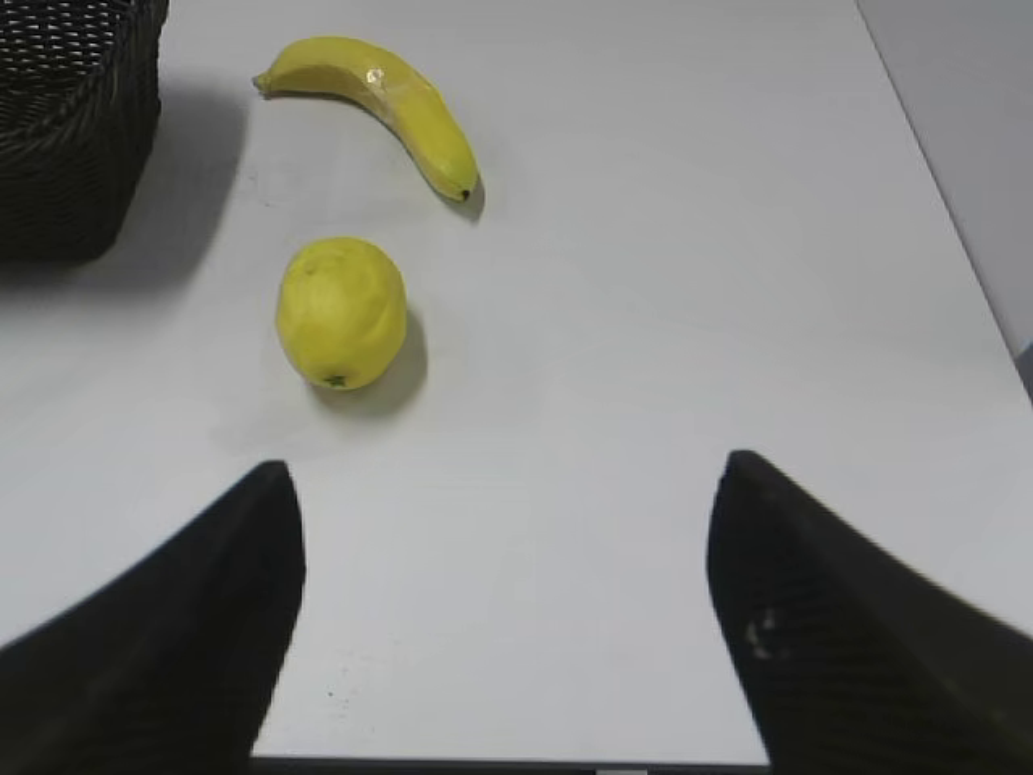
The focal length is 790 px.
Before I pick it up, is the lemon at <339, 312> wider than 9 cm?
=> No
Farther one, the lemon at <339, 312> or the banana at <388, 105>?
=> banana
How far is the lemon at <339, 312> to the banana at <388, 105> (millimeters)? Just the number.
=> 193
